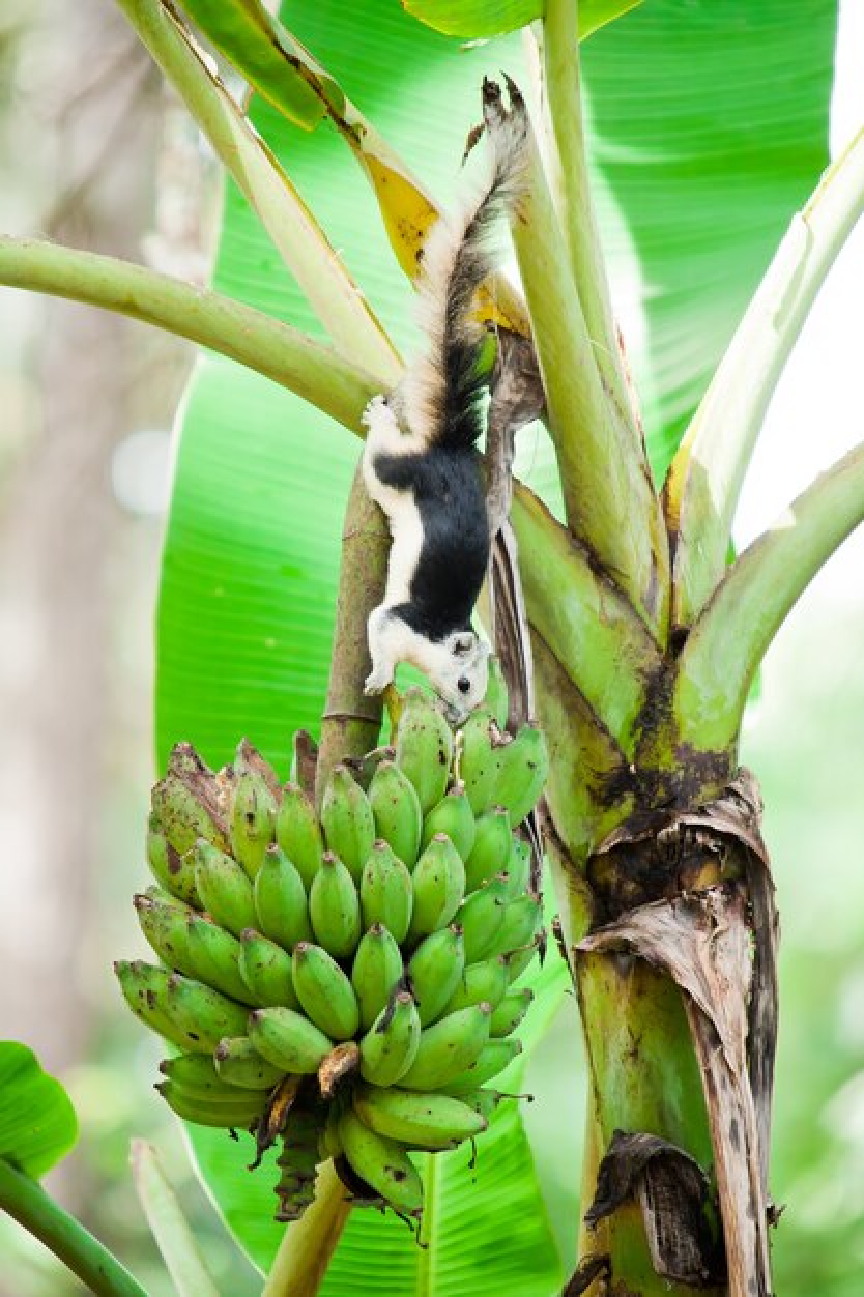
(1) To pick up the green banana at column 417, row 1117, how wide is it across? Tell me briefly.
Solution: About 0.03 meters.
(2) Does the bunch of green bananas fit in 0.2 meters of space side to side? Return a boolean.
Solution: false
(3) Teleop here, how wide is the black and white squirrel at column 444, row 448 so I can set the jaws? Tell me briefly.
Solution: Around 0.07 meters across.
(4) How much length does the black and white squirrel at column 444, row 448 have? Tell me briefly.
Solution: That's around 0.42 meters.
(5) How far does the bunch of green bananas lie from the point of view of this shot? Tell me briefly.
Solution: Approximately 1.49 meters.
